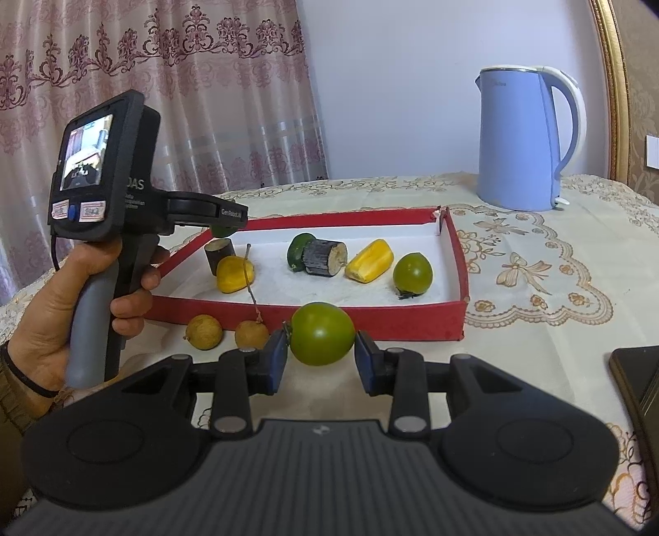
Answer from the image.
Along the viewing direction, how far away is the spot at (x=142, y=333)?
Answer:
around 268 millimeters
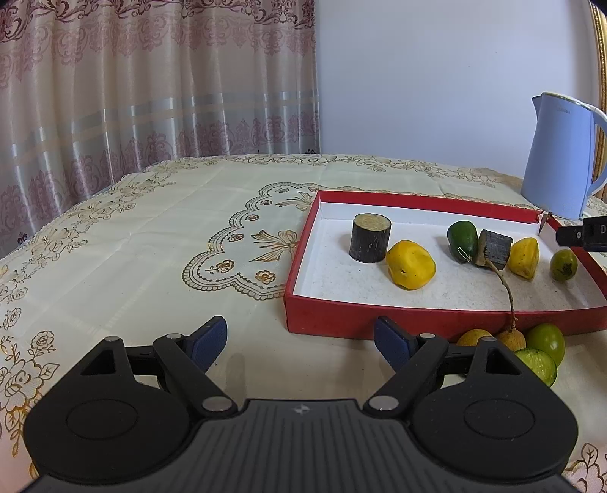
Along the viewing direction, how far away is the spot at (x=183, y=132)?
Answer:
around 857 millimeters
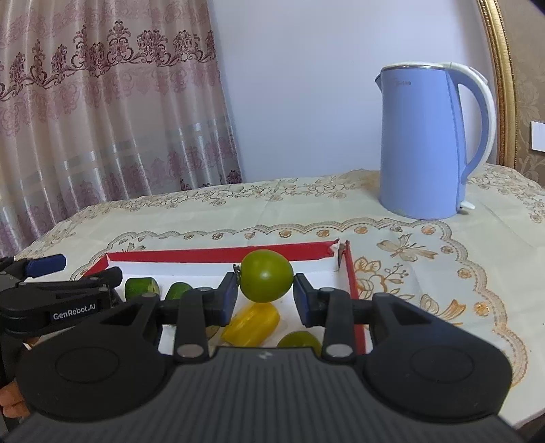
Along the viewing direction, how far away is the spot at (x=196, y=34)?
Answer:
around 1063 millimeters
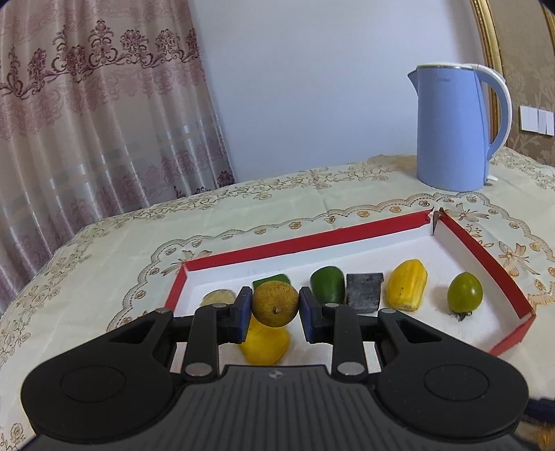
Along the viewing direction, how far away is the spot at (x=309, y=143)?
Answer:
around 1186 millimeters
